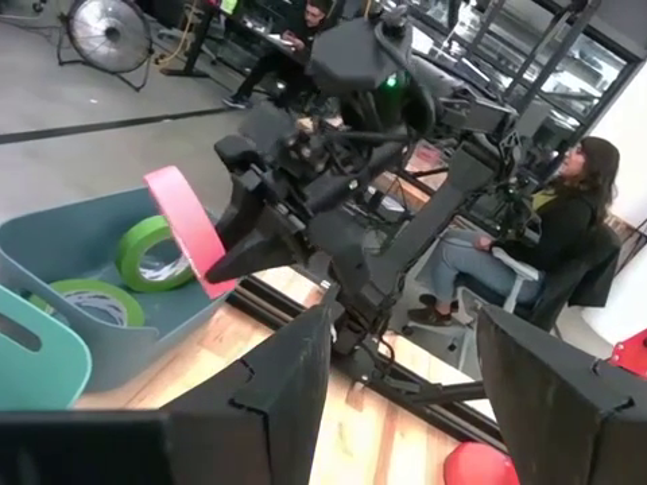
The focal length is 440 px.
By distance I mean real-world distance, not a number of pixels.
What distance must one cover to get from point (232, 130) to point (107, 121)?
108.3 cm

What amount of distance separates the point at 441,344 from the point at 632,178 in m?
2.467

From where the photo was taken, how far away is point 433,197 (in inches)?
24.21

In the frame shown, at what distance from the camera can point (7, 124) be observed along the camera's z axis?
2.329 metres

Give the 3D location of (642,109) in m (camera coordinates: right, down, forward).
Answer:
(2.617, -1.094, 3.323)

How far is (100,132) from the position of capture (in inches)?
106.63

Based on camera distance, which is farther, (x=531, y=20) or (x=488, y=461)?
(x=531, y=20)

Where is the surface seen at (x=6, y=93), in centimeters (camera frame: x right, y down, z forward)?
(-173.7, -81.9, 257.6)

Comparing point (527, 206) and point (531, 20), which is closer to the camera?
point (527, 206)

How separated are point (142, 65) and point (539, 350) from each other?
4.305 meters

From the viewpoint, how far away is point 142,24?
3.376 meters

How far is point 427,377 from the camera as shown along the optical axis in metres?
0.764

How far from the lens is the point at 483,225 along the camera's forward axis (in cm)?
190.2

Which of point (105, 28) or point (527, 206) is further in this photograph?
point (105, 28)

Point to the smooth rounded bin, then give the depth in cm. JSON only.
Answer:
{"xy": [135, 342], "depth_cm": 43.7}

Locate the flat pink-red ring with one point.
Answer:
(185, 221)

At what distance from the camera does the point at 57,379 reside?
1.261ft

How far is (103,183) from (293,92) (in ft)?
6.938

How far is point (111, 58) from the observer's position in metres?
3.362
